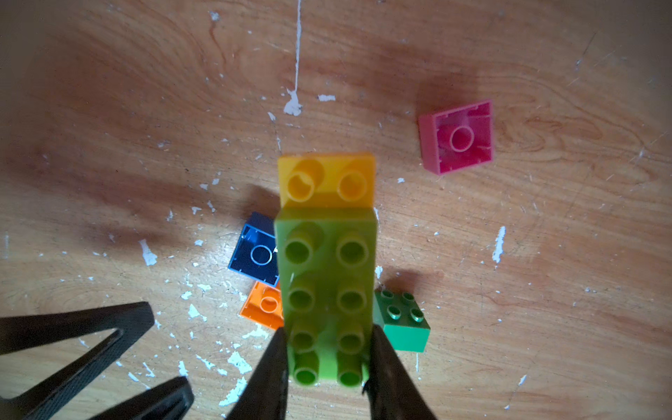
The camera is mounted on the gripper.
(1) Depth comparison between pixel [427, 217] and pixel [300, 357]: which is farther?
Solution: Pixel [427, 217].
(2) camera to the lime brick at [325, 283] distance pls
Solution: 7.7 centimeters.
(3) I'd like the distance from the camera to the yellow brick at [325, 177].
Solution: 7.3 centimeters.
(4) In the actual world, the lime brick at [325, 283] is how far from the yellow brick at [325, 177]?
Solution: 3.2 centimeters.
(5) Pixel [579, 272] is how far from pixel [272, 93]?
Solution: 26.2 centimeters.
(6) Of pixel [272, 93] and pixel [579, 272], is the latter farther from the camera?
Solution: Yes.
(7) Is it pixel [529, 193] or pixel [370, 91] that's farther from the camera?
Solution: Pixel [529, 193].
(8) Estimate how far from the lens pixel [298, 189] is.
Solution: 7.4 centimeters.
